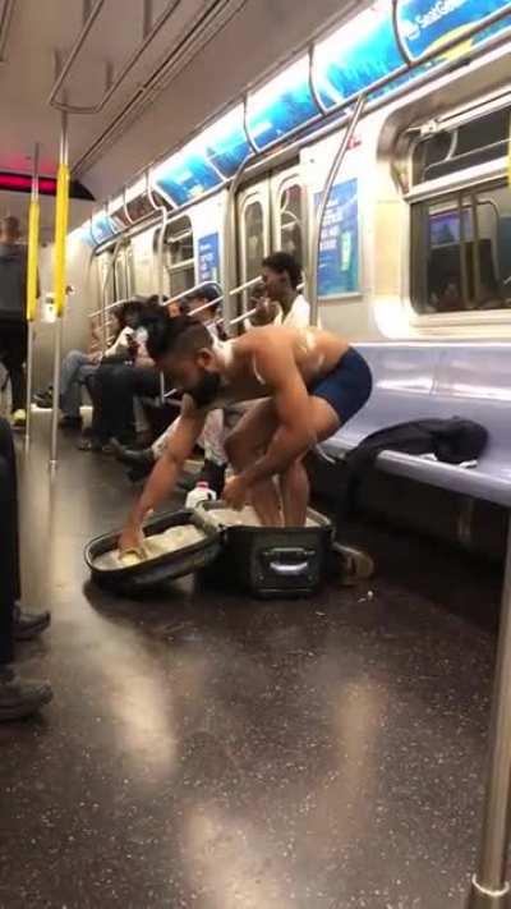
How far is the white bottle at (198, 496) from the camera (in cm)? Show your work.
Edge pixels: (185, 498), (216, 498)
True size: about 15.0 cm
Apparent size = 216 - 185 = 31 px
Focal length: about 790 px
Distance from the camera = focal length * true size / apparent size = 790 * 15.0 / 31 = 382.3 cm
